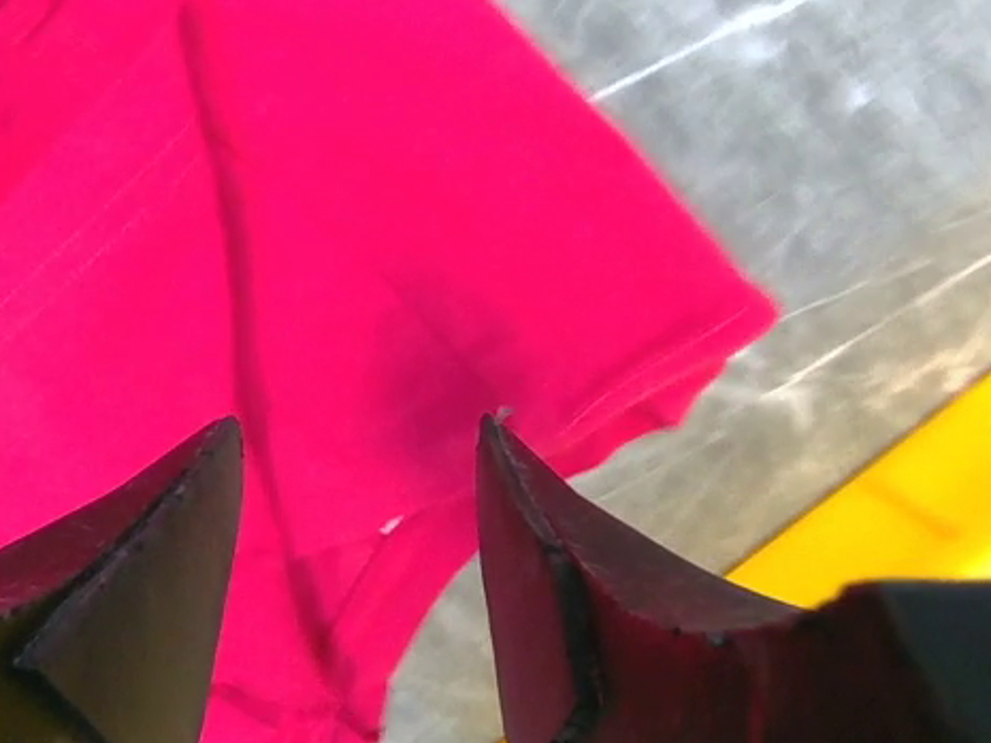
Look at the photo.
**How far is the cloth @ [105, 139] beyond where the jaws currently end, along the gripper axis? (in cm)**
7.3 cm.

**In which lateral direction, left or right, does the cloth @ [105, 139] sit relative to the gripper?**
Left.

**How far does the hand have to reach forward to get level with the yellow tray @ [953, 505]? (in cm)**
4.6 cm.

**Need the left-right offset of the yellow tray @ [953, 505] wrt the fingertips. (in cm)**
18.3 cm right.

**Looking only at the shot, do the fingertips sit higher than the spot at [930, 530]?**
Yes.

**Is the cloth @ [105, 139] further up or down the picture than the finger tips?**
Up.

